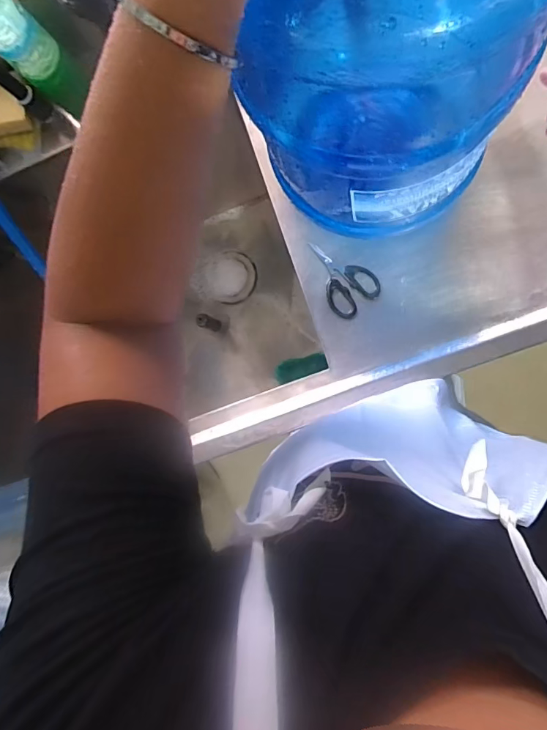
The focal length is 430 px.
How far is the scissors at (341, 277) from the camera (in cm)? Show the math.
Edges: (312, 251), (380, 283)
Actual size parallel to the image plane ~ 9.8 cm
Size in the image = sqrt((380 - 312)**2 + (283 - 251)**2) = 75 px
Distance from the camera = focal length * actual size / size in the image = 430 * 9.8 / 75 = 56.2 cm
